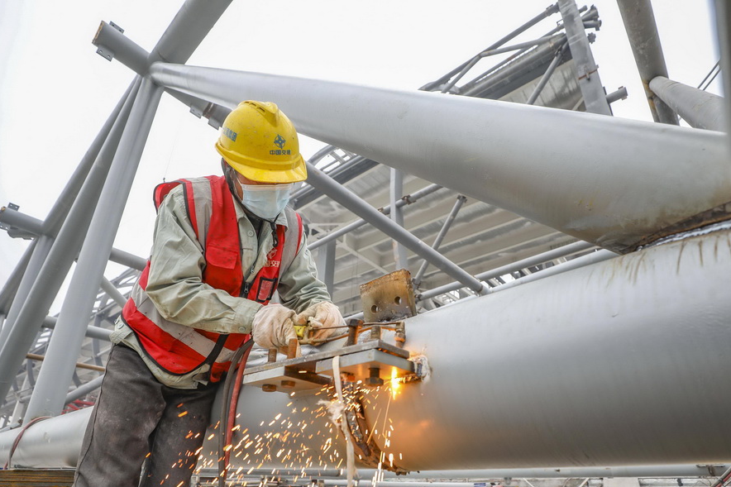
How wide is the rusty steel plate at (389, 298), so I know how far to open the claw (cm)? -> Probably around 19.1 centimeters.
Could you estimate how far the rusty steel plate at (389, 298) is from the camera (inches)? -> 80.5 inches or so.
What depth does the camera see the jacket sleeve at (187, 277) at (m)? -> It's roughly 2.149 meters from the lens.
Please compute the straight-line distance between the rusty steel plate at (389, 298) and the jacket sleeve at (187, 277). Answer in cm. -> Somewhere around 76.7 centimeters.
